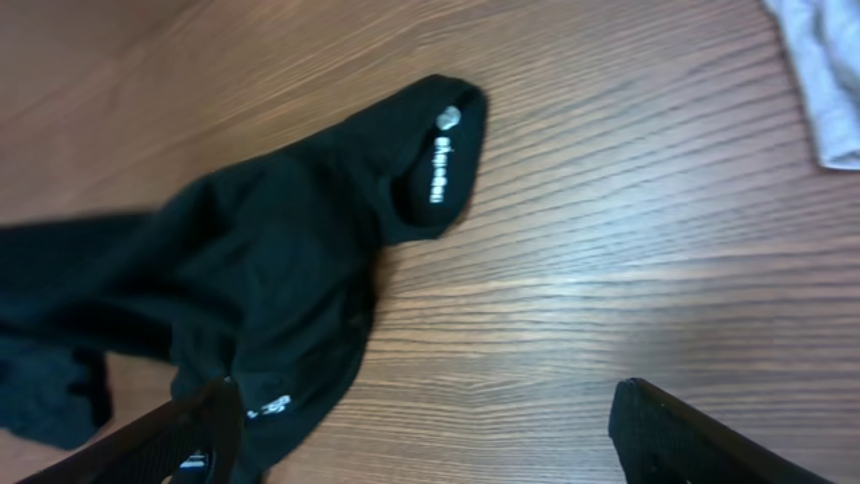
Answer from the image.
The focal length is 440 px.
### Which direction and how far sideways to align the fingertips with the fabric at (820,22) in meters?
right by 0.201

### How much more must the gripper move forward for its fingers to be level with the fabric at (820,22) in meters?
0.179

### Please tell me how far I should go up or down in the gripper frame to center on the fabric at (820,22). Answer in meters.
up by 0.081

